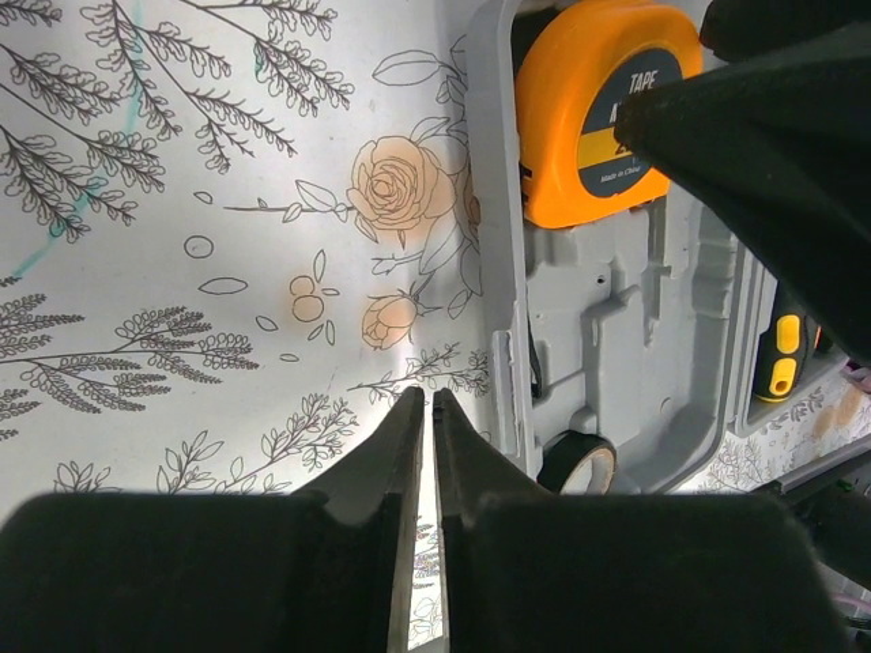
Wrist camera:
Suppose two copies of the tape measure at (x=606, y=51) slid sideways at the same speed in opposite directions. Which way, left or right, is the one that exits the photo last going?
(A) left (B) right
(A)
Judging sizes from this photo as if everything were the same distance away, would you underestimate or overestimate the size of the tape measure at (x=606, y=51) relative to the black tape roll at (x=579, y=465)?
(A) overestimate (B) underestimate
(A)
